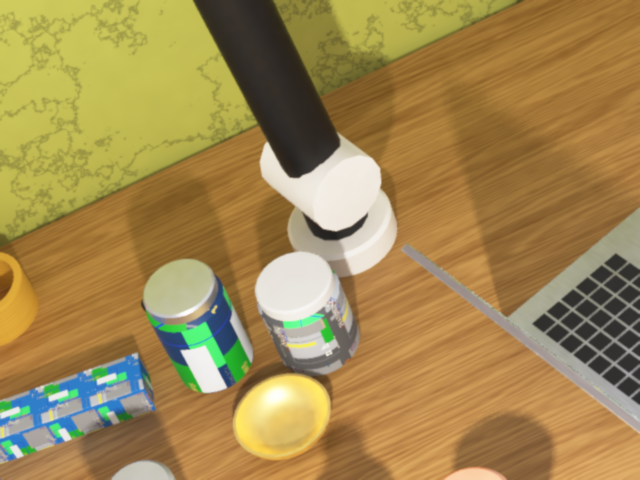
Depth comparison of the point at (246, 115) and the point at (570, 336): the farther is the point at (246, 115).
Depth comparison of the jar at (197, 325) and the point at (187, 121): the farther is the point at (187, 121).
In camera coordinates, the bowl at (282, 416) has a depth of 1.74 m.
